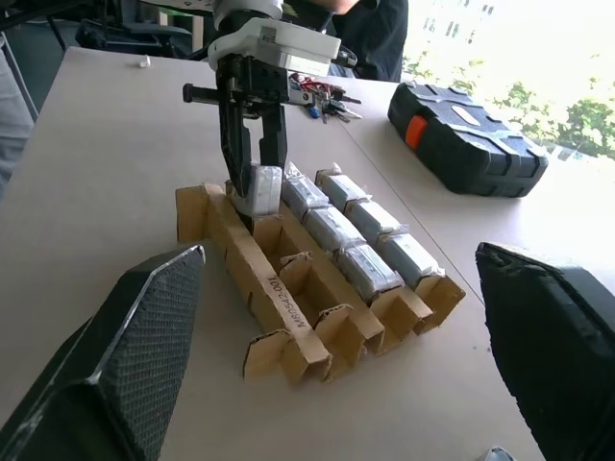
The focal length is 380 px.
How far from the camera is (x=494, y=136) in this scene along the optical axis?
48.8 cm

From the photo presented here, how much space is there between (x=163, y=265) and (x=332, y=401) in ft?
0.605

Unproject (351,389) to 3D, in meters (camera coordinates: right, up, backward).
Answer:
(0.030, -0.100, -0.236)

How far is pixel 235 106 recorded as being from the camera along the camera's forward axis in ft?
0.867

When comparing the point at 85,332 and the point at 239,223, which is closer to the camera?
the point at 85,332

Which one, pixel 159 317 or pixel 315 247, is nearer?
pixel 159 317

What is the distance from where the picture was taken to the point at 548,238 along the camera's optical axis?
1.442 feet

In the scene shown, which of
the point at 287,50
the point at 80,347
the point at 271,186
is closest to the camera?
the point at 80,347

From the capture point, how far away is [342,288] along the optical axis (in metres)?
0.250

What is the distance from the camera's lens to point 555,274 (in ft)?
0.230

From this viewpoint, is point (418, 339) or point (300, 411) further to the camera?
point (418, 339)

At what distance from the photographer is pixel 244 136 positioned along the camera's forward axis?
0.269 m

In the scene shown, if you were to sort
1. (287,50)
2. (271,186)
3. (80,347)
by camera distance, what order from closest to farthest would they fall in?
1. (80,347)
2. (287,50)
3. (271,186)

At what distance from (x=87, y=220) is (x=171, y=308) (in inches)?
10.47

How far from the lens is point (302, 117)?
0.555 m

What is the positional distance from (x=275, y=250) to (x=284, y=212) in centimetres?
3.0

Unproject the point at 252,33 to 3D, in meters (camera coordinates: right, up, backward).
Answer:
(-0.031, 0.117, -0.222)

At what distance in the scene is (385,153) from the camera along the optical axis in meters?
0.521

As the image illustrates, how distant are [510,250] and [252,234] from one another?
0.203 meters

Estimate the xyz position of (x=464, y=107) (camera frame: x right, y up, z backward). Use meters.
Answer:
(0.236, 0.182, -0.552)

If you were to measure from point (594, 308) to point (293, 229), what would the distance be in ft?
0.742

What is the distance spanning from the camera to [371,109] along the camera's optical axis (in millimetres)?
628

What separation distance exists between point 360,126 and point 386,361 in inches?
15.83
